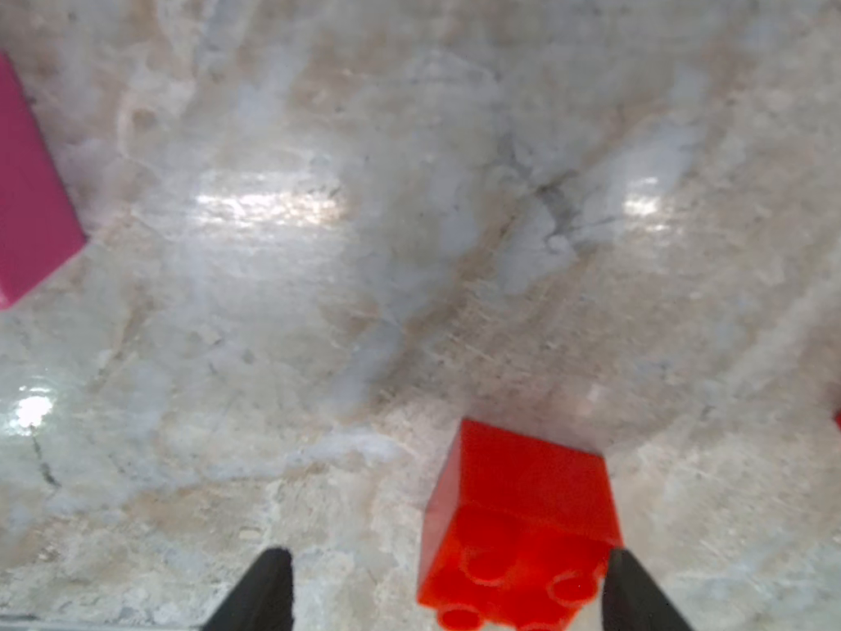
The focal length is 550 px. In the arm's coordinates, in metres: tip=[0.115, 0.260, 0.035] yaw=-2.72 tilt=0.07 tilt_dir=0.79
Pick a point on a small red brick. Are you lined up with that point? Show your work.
Small red brick: at (517, 532)
Spot straight below the gripper: (461, 558)
Gap right in the picture ≈ 0.010 m
Gap up in the picture ≈ 0.004 m
Picture right, in the arm's axes = (cos(yaw), sin(yaw)) = (cos(-2.72), sin(-2.72)) = (-0.912, -0.409)
Picture up, in the arm's axes = (-sin(yaw), cos(yaw)) = (0.409, -0.912)
Move = gap right * picture right + gap up * picture up = 0.010 * (-0.912, -0.409) + 0.004 * (0.409, -0.912) = (-0.007, -0.008) m
Target = tip + move = (0.115, 0.260) + (-0.007, -0.008) = (0.108, 0.252) m
Distance to move = sqrt((-0.007)^2 + (-0.008)^2) = 0.011 m
Lined up (within 0.02 m)? 0.011 < 0.02, so yes
